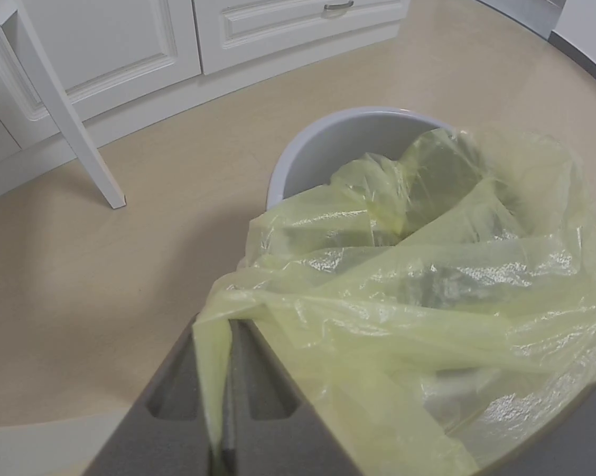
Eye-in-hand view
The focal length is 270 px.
The depth of point (250, 17) is 17.0 in.
The depth at point (294, 24) is 20.4 in.
As the crow flies, point (250, 17) to point (361, 114) is 16.0 in.
Between point (10, 199) and point (308, 144), the greater distance from the camera belongs to point (10, 199).
From point (308, 144) to point (93, 339) it is 15.1 in.
Seen from the camera, point (93, 339) lies at a depth of 12.5 in.
From where the picture was taken, point (63, 259) is about 13.8 in away.
